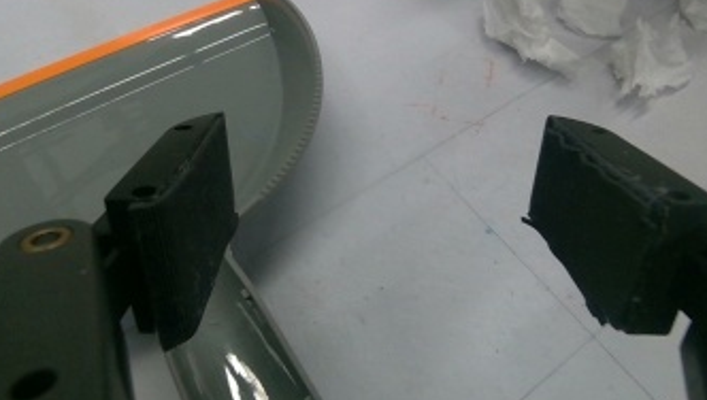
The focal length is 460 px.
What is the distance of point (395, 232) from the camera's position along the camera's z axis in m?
0.176

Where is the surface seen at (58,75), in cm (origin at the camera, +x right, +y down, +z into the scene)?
(-13.9, -5.9, 21.4)

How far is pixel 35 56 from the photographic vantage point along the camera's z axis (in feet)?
0.740

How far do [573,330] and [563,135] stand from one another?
9.0 cm

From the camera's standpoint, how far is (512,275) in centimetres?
16.7

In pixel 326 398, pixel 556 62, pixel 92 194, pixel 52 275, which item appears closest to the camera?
pixel 52 275

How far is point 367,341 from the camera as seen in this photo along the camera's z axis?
0.155m

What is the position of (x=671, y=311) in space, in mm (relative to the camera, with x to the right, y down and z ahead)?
(55, 19, 80)

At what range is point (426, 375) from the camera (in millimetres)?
150

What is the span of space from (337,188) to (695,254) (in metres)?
0.129

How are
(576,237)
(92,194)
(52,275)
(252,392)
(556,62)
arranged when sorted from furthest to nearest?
(556,62), (92,194), (252,392), (576,237), (52,275)

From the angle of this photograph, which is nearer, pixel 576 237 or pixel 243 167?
pixel 576 237

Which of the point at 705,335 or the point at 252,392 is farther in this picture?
the point at 252,392

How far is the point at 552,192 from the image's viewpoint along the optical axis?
0.329ft

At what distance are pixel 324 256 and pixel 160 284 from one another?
0.096 m

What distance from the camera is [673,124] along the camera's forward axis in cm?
20.1

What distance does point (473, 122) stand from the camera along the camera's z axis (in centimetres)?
20.4

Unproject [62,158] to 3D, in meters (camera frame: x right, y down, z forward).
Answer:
(-0.123, -0.018, 0.194)

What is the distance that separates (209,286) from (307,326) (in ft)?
0.231

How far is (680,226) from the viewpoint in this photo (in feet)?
0.237

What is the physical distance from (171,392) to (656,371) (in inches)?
6.15

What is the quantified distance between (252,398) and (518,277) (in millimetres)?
102

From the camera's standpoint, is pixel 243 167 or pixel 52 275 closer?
pixel 52 275
